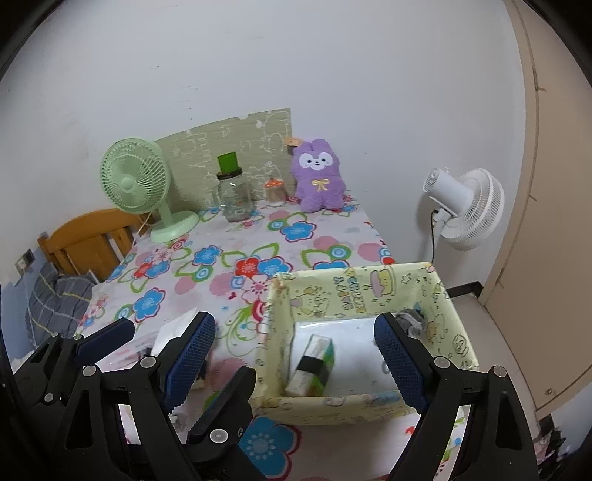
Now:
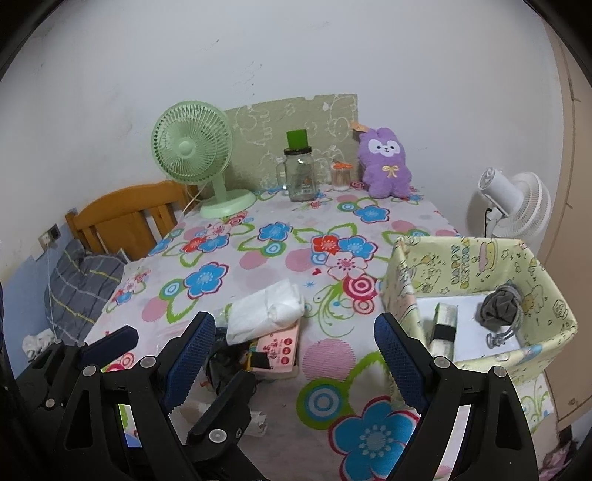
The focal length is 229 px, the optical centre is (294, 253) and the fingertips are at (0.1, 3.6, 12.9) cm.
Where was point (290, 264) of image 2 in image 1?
[213, 288]
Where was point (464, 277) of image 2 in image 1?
[358, 303]
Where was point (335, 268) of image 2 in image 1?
[249, 291]
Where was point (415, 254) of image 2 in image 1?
[296, 286]
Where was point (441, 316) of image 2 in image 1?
[310, 348]
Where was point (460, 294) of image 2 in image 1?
[360, 317]
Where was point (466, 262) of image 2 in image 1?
[356, 290]
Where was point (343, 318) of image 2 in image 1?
[246, 340]
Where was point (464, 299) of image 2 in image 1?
[365, 321]
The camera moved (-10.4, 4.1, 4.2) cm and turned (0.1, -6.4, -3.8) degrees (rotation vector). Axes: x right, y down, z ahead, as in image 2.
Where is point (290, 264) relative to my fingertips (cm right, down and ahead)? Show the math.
Match in image 1: (213, 288)
Lens distortion: too large to triangulate
Depth by eye ≈ 37.9 cm
Right of the camera = (x − centre x) × depth / focal length = (290 − 294) × 37.9 / 229 = -0.7 cm
Down from the camera = (y − centre y) × depth / focal length = (264 − 253) × 37.9 / 229 = 1.8 cm
Offset = (right, down, depth) − fingertips = (-0.7, 1.8, 37.9) − (0.1, 3.6, 12.9) = (-0.8, -1.8, 25.0) cm
If I closed now, would that point be between the fingertips? no
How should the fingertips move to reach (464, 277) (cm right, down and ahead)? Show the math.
Match in image 1: (358, 303)
Lens distortion: too large to triangulate
Depth by eye ≈ 22.4 cm
Right of the camera ≈ 21.1 cm
Down from the camera ≈ 3.0 cm
Offset = (right, down, depth) − fingertips = (21.1, 3.0, 22.4) − (0.1, 3.6, 12.9) = (21.0, -0.6, 9.5) cm
If I closed now, would that point be between the fingertips? no
